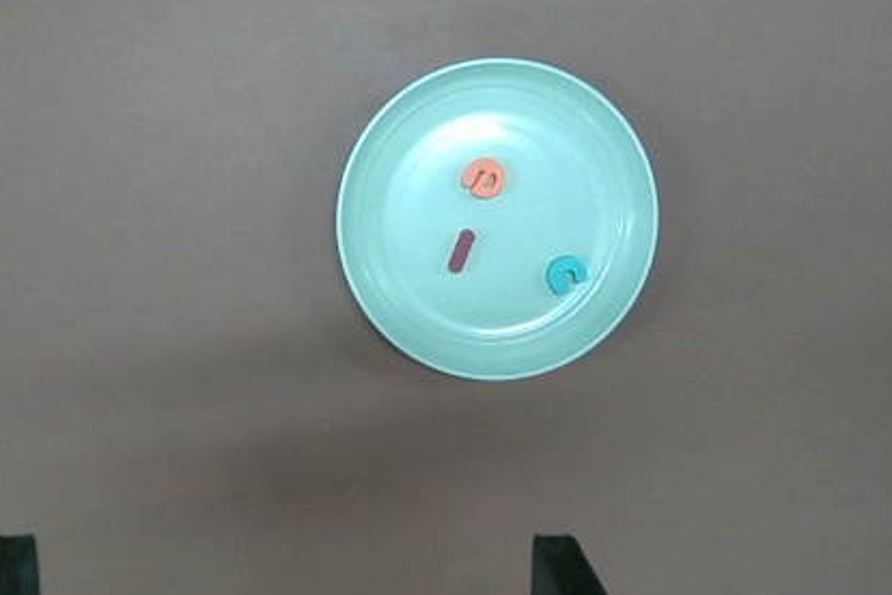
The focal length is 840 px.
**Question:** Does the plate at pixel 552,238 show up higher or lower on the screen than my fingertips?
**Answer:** Higher.

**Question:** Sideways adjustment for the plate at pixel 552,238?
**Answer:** Right: 14.4 centimeters.

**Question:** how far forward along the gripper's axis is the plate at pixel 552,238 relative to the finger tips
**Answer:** 37.0 centimeters.

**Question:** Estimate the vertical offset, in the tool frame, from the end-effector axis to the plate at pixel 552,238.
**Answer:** Up: 3.0 centimeters.

